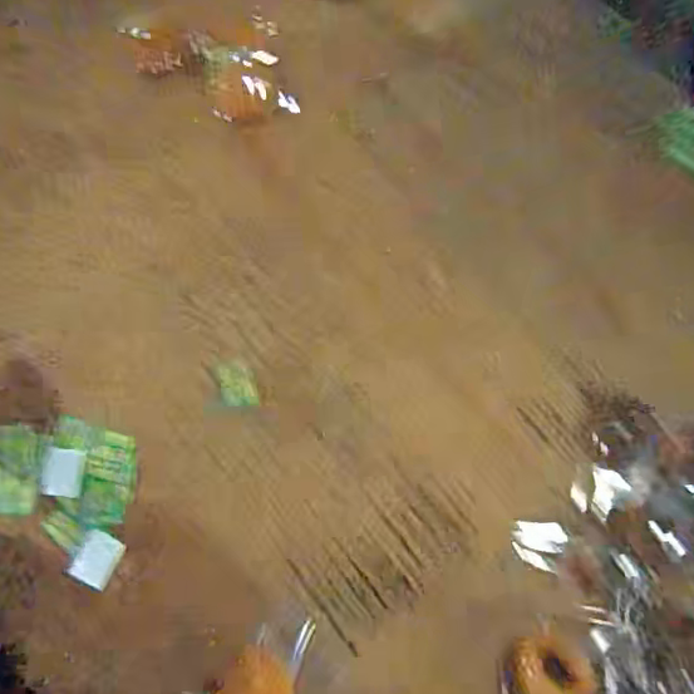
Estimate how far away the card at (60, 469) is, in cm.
79.6
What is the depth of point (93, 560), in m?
0.77
